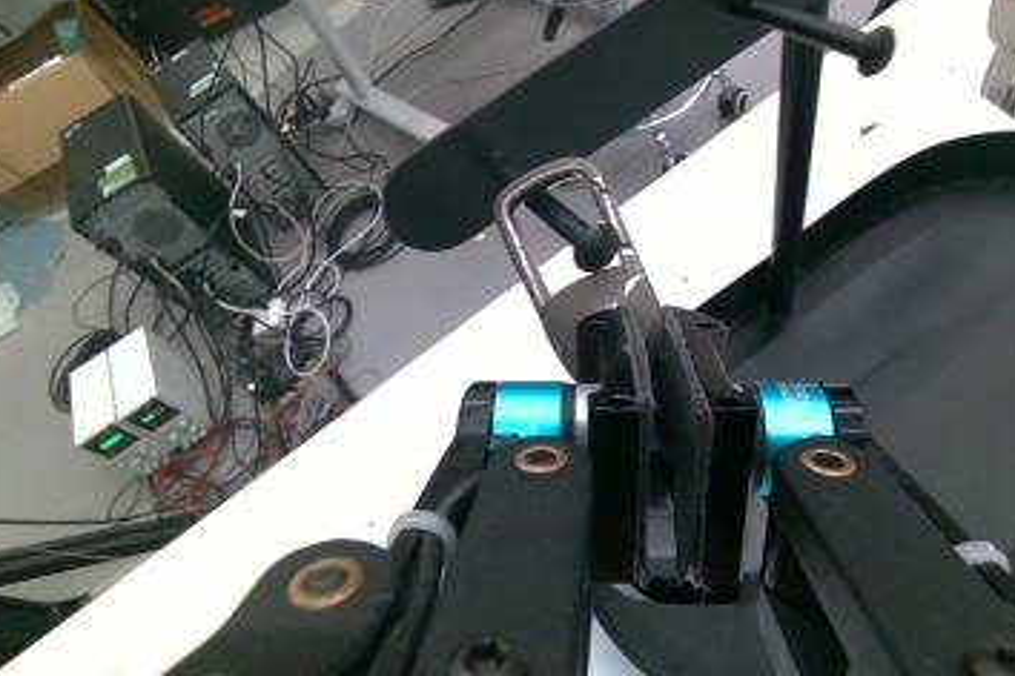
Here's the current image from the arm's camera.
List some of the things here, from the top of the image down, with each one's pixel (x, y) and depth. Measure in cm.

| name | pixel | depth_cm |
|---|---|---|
| black computer tower | [199, 95] | 127.4 |
| black computer tower | [136, 193] | 112.8 |
| white power supply | [139, 402] | 112.1 |

